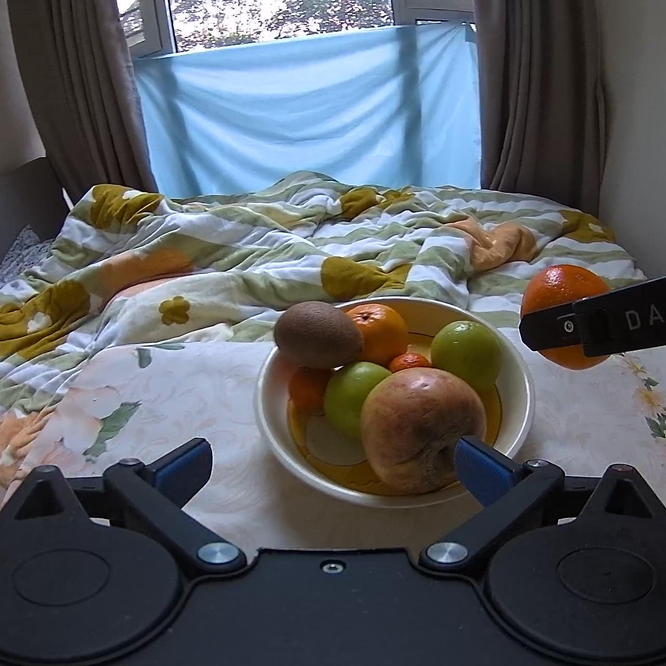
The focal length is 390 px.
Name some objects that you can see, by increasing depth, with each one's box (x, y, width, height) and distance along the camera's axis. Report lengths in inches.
red apple: [361, 368, 125, 127], 7.2 in
green apple: [324, 362, 67, 76], 9.4 in
brown kiwi: [274, 301, 89, 68], 9.8 in
green apple: [431, 321, 71, 71], 9.9 in
white bowl: [255, 297, 280, 211], 12.8 in
light blue cloth: [135, 22, 346, 176], 46.3 in

